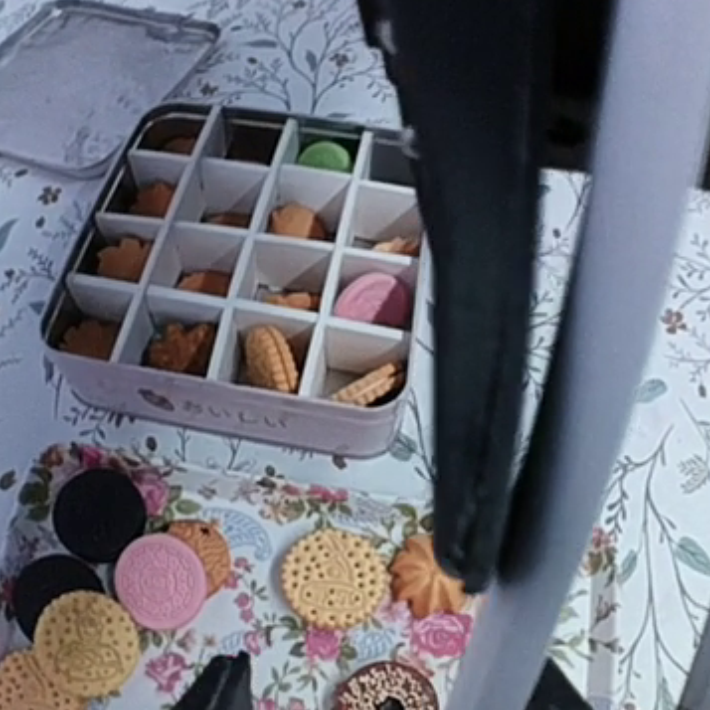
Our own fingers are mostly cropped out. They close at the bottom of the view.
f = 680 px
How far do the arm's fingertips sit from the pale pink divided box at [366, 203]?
Around 11.9 in
